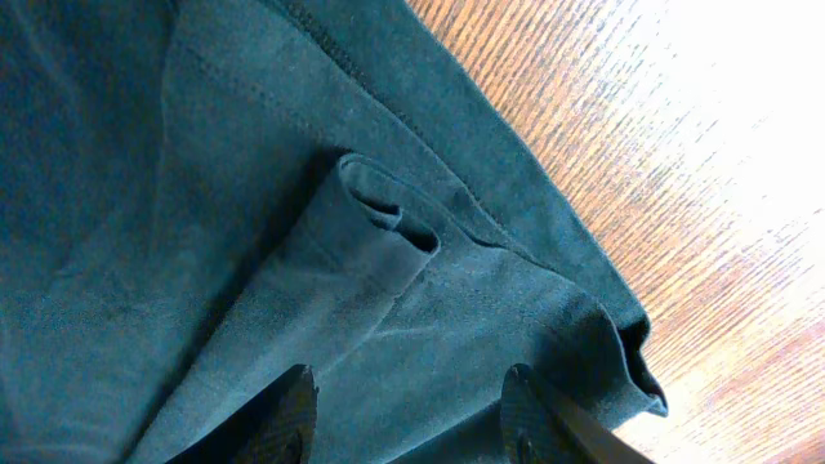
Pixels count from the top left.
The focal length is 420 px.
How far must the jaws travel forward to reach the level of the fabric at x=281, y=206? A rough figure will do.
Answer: 6 cm
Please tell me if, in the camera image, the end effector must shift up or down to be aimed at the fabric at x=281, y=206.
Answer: up
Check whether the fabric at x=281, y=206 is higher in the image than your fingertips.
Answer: yes
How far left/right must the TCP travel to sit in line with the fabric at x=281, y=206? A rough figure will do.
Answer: 4 cm to the left
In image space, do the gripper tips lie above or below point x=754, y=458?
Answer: above
